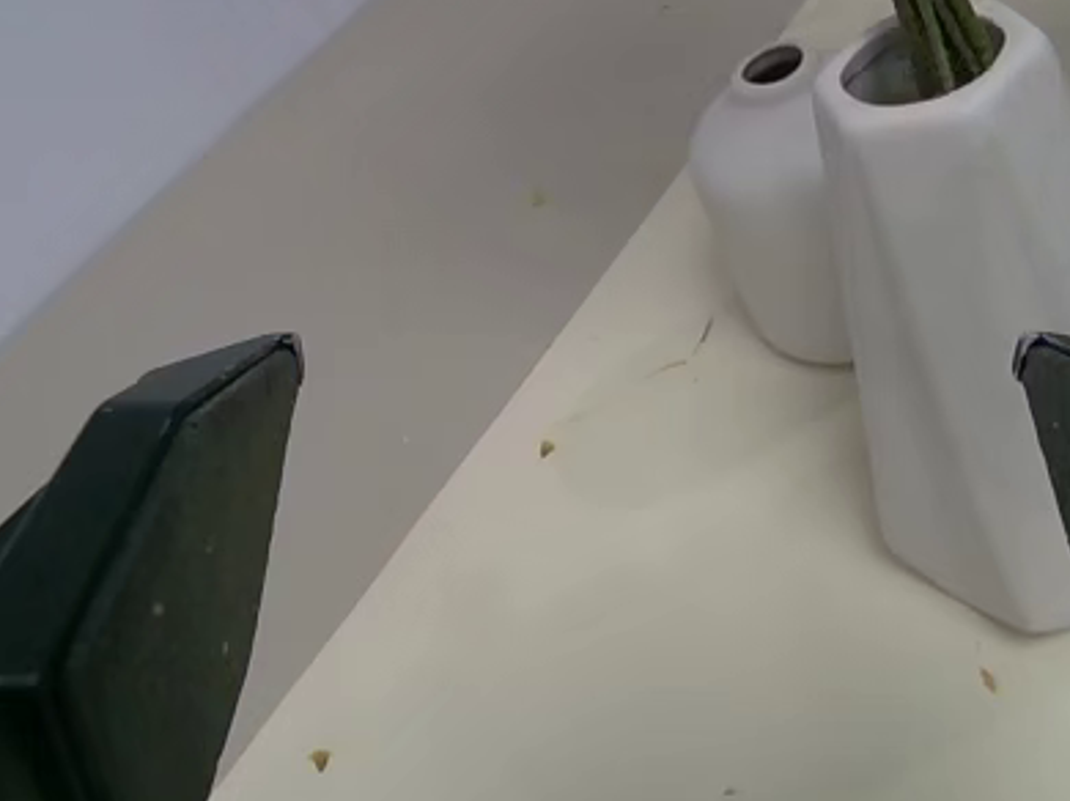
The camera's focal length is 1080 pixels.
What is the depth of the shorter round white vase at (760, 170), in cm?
33.2
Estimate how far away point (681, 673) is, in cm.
27.7
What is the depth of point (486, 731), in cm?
29.3
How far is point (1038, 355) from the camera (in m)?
0.103
